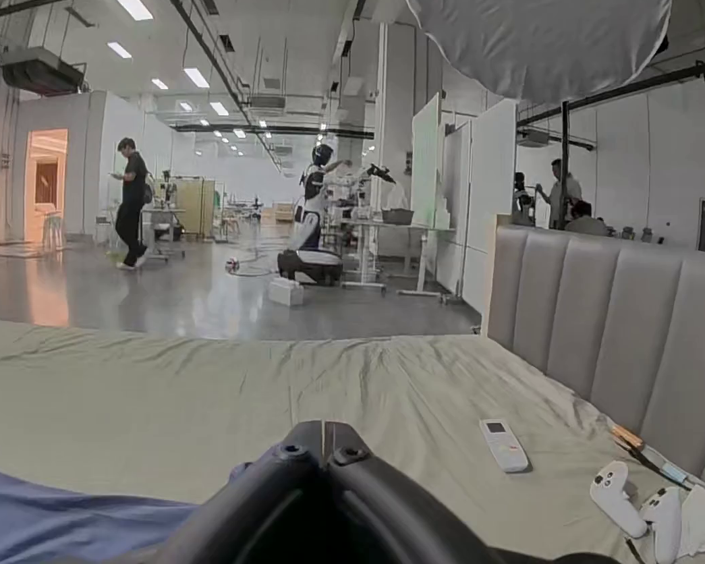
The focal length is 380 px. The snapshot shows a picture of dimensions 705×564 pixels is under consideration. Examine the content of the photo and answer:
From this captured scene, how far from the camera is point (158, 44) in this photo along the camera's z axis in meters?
5.925

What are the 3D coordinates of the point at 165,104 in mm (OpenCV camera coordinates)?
(-3807, -3638, 6675)

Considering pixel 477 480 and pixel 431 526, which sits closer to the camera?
pixel 431 526

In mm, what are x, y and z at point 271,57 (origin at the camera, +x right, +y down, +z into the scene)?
(-1603, -4586, 6813)

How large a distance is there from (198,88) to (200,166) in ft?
5.703

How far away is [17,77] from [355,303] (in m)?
7.044

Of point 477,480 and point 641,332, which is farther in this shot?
point 641,332

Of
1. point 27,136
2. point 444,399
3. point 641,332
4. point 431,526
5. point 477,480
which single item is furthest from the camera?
point 27,136

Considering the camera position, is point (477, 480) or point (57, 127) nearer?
point (477, 480)

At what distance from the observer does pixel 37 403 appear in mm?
544

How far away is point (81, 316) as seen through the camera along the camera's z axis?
2516mm

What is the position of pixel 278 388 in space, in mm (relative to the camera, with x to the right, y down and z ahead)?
(-151, 223, 773)

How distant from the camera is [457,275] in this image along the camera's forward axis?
3.821 m

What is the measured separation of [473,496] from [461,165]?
3643mm

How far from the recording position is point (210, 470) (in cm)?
48.8

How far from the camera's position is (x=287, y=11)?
5825 mm

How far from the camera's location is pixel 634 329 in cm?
59.2

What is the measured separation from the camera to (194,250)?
5967mm

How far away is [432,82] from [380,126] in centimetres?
127.4

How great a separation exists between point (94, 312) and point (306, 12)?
6251 millimetres

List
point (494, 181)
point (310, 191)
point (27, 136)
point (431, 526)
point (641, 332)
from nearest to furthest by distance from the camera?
point (431, 526) → point (641, 332) → point (494, 181) → point (310, 191) → point (27, 136)

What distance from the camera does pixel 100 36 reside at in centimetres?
539.7

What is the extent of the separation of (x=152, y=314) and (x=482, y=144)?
3.140m
